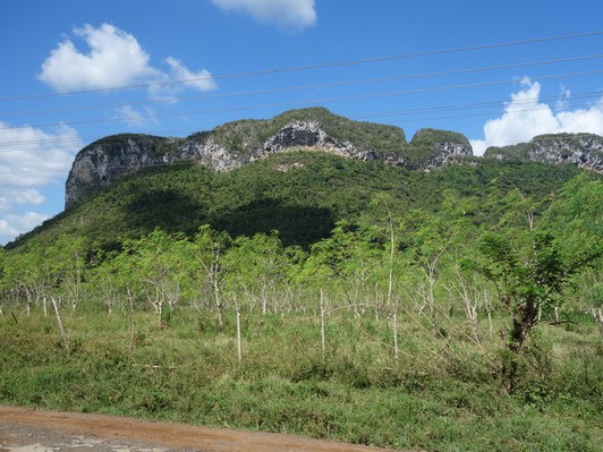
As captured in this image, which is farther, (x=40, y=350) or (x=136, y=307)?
(x=136, y=307)

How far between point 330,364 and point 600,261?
8179 mm

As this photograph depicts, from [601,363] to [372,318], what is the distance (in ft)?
73.4

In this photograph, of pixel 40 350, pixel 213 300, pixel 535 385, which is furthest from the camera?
pixel 213 300

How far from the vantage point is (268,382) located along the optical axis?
451 inches

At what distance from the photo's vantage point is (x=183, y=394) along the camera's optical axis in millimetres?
10585

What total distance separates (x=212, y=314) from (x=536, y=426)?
96.1 ft

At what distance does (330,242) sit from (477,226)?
702 centimetres

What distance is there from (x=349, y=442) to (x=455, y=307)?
126 feet

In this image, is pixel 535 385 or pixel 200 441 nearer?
pixel 200 441

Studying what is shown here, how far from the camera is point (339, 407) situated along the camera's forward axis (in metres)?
9.35

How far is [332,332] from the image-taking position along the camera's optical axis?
1918 centimetres

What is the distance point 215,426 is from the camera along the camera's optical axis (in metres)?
8.46

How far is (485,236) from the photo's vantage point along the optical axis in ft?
32.5

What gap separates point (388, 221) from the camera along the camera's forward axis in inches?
666

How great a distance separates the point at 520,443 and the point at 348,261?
43.4 feet

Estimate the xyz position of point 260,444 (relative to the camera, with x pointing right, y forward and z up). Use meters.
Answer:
(-0.72, 7.33, -3.80)

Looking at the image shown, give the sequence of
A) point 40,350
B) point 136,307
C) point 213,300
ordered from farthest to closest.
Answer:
point 136,307 > point 213,300 > point 40,350

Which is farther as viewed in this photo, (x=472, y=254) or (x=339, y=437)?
(x=472, y=254)

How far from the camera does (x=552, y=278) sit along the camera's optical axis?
32.7 feet

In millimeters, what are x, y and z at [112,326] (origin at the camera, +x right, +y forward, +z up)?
(-11734, 26249, -6281)

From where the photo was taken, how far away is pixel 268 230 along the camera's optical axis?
248 feet

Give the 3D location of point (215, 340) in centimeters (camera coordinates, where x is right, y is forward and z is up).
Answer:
(-423, 2085, -567)
